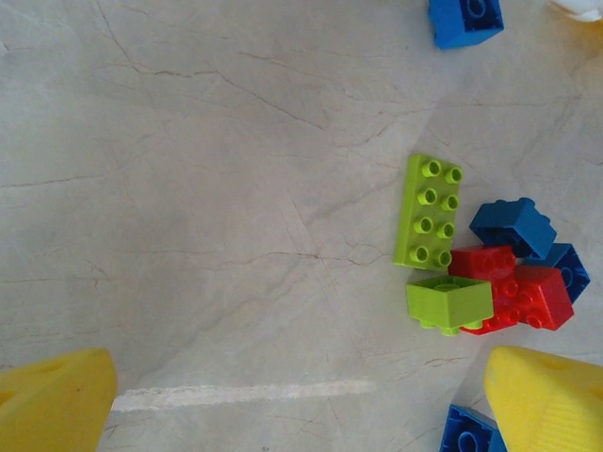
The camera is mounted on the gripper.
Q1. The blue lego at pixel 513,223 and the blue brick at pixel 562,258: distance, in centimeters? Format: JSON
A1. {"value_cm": 6}

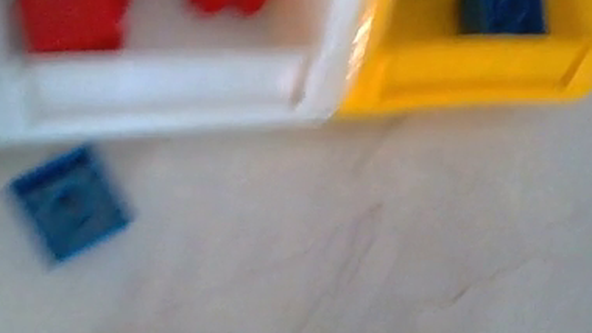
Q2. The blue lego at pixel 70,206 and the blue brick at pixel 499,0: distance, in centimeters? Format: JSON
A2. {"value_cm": 20}

